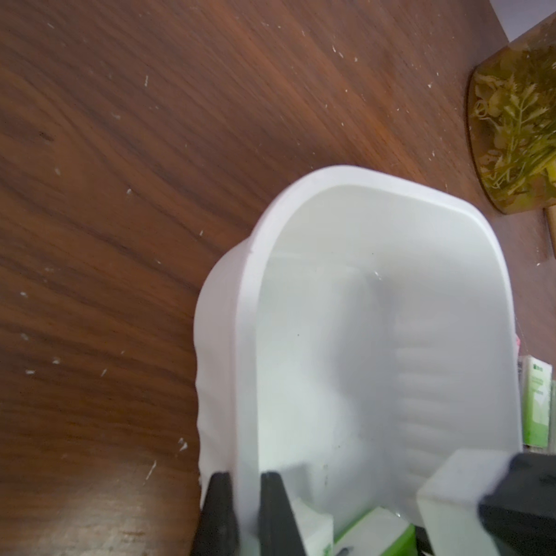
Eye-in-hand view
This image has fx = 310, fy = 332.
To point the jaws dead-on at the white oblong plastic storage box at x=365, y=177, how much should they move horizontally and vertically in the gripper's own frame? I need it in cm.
4.0 centimeters right, then 7.4 centimeters up
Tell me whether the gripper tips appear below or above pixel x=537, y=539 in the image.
above
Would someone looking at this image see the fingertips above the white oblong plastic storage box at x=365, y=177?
no
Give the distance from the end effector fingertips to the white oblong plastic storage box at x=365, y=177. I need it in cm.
approx 10.3 centimeters
